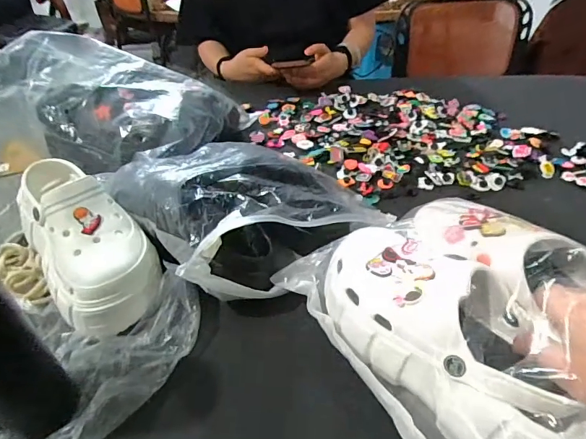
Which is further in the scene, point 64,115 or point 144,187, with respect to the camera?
point 64,115

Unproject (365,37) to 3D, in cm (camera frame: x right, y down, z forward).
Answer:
(17.8, -45.2, 103.2)

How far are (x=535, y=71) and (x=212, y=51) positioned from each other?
1.35 m

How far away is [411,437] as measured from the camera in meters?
0.31

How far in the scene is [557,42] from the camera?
5.342ft

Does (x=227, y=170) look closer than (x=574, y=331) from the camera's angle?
No

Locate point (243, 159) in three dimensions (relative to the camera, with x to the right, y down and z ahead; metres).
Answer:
(-0.063, -0.074, 0.512)

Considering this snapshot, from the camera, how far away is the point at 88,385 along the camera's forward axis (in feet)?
1.26

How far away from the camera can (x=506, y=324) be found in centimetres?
30.5

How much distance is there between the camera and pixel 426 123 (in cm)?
76.0

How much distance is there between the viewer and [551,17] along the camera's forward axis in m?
1.60

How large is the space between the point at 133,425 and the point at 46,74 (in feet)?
2.25

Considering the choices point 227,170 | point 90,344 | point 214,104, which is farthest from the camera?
point 214,104

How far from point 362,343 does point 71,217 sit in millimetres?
318

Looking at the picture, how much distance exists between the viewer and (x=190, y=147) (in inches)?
23.61

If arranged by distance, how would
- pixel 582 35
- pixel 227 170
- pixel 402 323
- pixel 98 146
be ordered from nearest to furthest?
pixel 402 323, pixel 227 170, pixel 98 146, pixel 582 35

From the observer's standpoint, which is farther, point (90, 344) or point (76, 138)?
point (76, 138)

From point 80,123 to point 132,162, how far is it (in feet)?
0.44

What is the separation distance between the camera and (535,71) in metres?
1.68

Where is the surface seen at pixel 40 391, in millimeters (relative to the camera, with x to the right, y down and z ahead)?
(-227, 155, 364)

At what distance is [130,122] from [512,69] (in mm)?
1651

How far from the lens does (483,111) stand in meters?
0.79

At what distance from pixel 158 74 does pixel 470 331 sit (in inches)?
24.52
